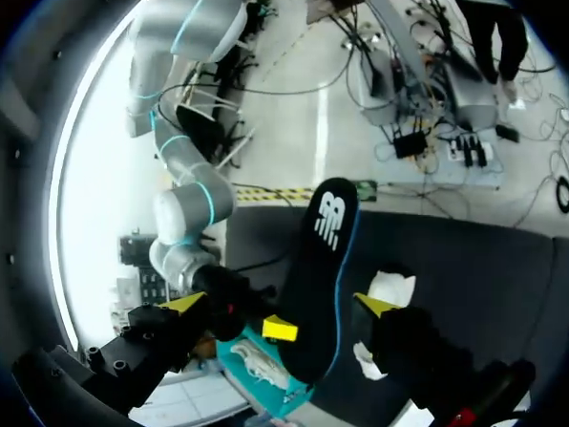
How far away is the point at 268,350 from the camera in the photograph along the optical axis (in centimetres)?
46.6

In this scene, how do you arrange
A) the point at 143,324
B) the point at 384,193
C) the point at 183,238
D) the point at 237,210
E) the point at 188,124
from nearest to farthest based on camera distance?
the point at 143,324
the point at 183,238
the point at 237,210
the point at 384,193
the point at 188,124

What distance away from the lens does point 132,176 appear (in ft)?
7.159

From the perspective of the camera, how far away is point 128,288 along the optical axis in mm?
1956

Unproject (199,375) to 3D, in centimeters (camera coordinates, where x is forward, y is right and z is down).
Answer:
(230.6, -141.8, 268.1)

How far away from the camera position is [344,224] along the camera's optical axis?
19.7 centimetres

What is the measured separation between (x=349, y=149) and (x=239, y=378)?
1485 millimetres

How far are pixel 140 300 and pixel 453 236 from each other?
3122 mm

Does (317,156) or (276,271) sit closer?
(276,271)

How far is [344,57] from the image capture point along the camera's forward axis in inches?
53.57

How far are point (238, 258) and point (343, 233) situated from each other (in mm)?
738

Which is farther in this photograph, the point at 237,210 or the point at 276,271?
the point at 237,210

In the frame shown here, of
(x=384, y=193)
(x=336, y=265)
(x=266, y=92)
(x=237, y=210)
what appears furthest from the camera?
(x=266, y=92)

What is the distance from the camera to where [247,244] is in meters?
0.814

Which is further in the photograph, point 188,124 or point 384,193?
point 188,124

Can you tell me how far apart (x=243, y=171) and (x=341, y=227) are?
88.45 inches

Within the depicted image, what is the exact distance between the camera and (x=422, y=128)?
845 millimetres

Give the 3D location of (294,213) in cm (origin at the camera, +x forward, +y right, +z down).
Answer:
(63.9, 3.2, 0.0)

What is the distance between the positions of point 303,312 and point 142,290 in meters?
2.793

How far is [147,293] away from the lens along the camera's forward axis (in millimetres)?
2086

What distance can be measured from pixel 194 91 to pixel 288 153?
1809 mm

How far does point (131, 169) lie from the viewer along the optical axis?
2.162 m

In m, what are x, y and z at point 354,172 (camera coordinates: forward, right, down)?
(1.309, 0.481, -0.284)
